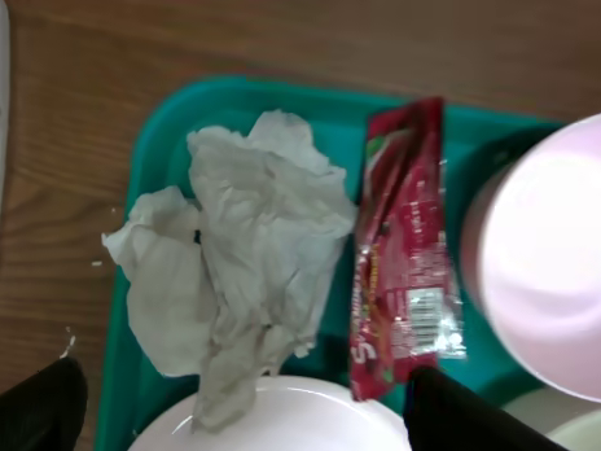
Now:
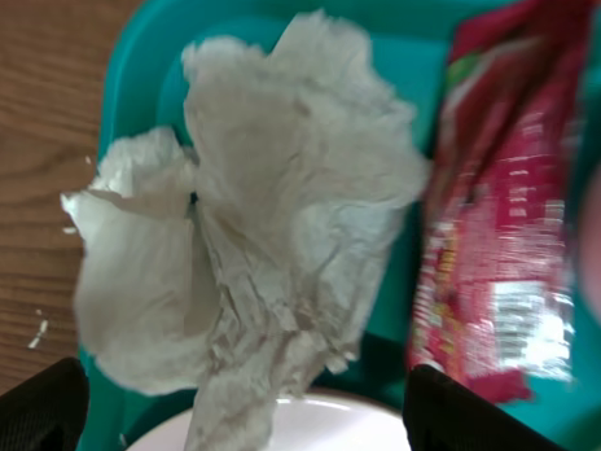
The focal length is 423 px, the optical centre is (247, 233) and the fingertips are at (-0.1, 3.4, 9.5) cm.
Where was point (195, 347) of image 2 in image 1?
[199, 336]
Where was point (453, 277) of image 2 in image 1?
[380, 287]
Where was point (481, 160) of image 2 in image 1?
[385, 204]
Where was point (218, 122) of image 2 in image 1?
[213, 182]
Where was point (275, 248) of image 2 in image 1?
[255, 264]
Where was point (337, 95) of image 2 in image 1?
[293, 163]
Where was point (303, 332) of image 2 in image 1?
[276, 326]
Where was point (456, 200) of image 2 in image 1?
[374, 231]
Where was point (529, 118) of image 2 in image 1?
[410, 177]
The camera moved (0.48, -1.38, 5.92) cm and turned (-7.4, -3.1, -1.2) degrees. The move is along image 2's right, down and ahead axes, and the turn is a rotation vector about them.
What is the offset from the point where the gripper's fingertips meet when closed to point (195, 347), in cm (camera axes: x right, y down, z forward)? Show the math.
Same point in image 1: (199, 336)
Lens distortion: small
Corrected for the turn = (199, 336) rotated by (7.4, 3.1, 1.2) degrees = (221, 278)
Disparity in y = 278 − 347 = -69 px
Pixels from centre = 278 − 233 = 45 px
Depth = (focal length × move down − pixels from centre × move ahead) ÷ disparity = (423 × (-1.38) − 45 × 5.92) ÷ (-69) = (-583.74 − 266.4) ÷ (-69) = -850.14 ÷ (-69) = 12.3 cm
Right of the camera = (x − centre x) × depth ÷ focal length = (195 − 247) × 12.3 ÷ 423 = -1.5 cm
Down from the camera = (y − centre y) × depth ÷ focal length = (347 − 233) × 12.3 ÷ 423 = 3.3 cm
Offset = (right, down, depth) − fingertips = (-1.5, 3.3, 12.3) − (-0.1, 3.4, 9.5) = (-1.4, -0.1, 2.8) cm
Between the fingers? no
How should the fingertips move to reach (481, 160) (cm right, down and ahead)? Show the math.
Same point in image 1: (385, 204)
Lens distortion: small
Corrected for the turn = (385, 204) rotated by (7.4, 3.1, 1.2) degrees = (415, 150)
Disparity in x = 415 − 481 = -66 px
Pixels from centre = 415 − 247 = 168 px
Depth = (focal length × move right − pixels from centre × move ahead) ÷ disparity = (423 × 0.48 − 168 × 5.92) ÷ (-66) = (203.04 − 994.56) ÷ (-66) = -791.52 ÷ (-66) = 12.0 cm
Right of the camera = (x − centre x) × depth ÷ focal length = (481 − 247) × 12.0 ÷ 423 = 6.6 cm
Down from the camera = (y − centre y) × depth ÷ focal length = (160 − 233) × 12.0 ÷ 423 = -2.1 cm
Offset = (right, down, depth) − fingertips = (6.6, -2.1, 12.0) − (-0.1, 3.4, 9.5) = (6.7, -5.5, 2.5) cm
Between the fingers? no
